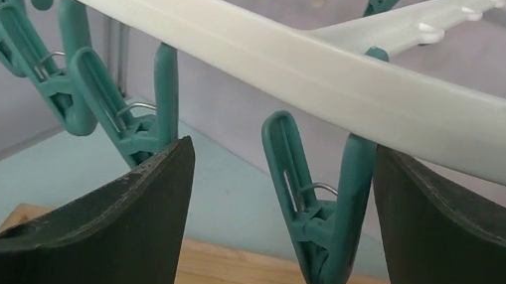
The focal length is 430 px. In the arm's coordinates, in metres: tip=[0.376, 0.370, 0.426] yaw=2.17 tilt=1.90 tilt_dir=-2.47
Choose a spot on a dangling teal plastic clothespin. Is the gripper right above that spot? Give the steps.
Dangling teal plastic clothespin: at (49, 77)
Where the gripper would land: below the picture
Gap right in the picture ≈ -0.091 m
Gap up in the picture ≈ 0.028 m
Picture right, in the arm's axes = (cos(yaw), sin(yaw)) = (cos(2.17), sin(2.17)) = (-0.564, 0.826)
Picture up, in the arm's axes = (-sin(yaw), cos(yaw)) = (-0.826, -0.564)
Move = gap right × picture right + gap up × picture up = -0.091 × (-0.564, 0.826) + 0.028 × (-0.826, -0.564) = (0.028, -0.091) m
Goal = tip + move = (0.376, 0.370) + (0.028, -0.091) = (0.404, 0.279) m
Length of the move = √(0.028² + (-0.091)²) = 0.095 m
Lined up (within 0.02 m)? 0.095 ≥ 0.02, so no
